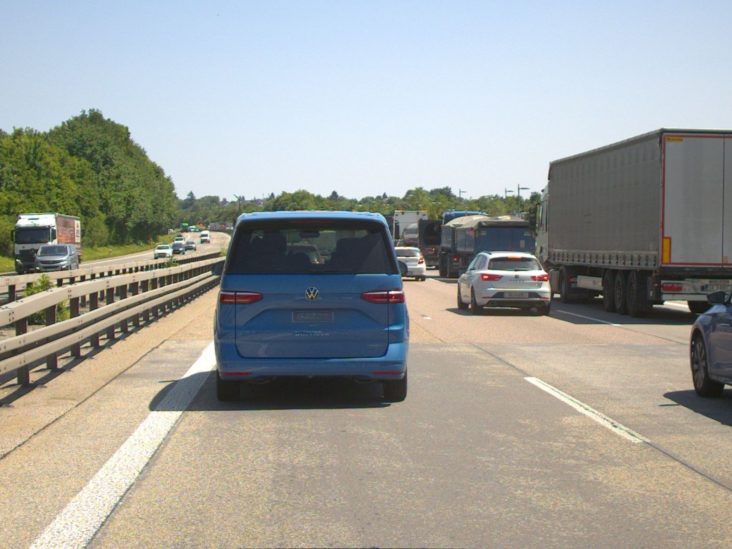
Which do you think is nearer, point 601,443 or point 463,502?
point 463,502

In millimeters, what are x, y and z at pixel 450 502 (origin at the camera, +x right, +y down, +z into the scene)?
(502, 1340, 9312)

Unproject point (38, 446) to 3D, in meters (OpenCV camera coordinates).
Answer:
(-2.54, 1.33, 12.16)

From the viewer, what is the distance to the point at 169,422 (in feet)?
44.8

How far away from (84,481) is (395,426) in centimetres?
373

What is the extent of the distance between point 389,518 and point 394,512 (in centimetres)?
27

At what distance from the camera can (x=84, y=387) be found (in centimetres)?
1726

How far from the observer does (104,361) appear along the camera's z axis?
20471 mm

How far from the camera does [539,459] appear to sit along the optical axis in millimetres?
11293

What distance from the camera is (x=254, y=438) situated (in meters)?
12.5

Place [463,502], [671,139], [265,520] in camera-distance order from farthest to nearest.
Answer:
[671,139] → [463,502] → [265,520]

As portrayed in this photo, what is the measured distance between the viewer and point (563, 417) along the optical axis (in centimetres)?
1411

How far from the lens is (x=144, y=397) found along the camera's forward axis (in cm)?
1597

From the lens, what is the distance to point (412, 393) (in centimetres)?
1486

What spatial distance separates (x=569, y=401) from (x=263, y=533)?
7647 millimetres

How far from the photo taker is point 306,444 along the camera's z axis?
12.2m

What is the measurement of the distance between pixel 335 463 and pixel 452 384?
251 inches

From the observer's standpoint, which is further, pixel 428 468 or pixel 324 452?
pixel 324 452

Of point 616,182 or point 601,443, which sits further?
point 616,182

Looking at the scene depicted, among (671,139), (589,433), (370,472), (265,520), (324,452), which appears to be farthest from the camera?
(671,139)

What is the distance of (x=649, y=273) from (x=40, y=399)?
68.3 ft

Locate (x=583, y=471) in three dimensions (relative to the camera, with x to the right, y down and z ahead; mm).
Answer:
(1476, 1335, 10697)

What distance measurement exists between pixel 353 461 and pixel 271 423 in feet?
8.34
